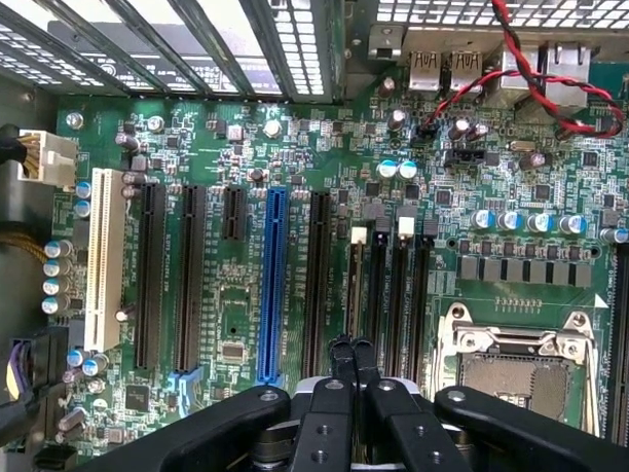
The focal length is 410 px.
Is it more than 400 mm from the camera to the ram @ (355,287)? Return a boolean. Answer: false
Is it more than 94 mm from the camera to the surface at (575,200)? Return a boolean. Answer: true
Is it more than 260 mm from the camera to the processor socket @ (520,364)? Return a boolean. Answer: false
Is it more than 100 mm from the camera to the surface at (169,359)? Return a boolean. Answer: true
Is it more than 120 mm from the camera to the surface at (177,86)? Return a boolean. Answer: true
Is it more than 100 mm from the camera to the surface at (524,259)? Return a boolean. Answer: true
